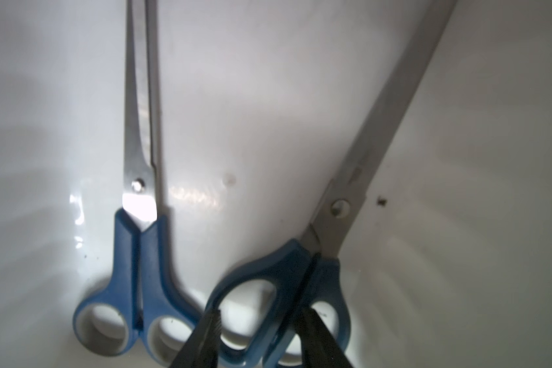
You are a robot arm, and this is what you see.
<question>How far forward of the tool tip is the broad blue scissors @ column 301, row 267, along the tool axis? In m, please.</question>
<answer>0.009 meters</answer>
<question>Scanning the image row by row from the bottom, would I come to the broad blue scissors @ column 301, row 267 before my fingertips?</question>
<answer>no</answer>
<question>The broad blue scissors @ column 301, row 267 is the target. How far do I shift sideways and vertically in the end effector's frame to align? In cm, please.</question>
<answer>right by 1.9 centimeters, up by 2.0 centimeters</answer>
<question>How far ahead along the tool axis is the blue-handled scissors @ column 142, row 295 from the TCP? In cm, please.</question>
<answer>1.0 centimeters</answer>
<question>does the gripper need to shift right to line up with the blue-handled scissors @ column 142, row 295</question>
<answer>no</answer>
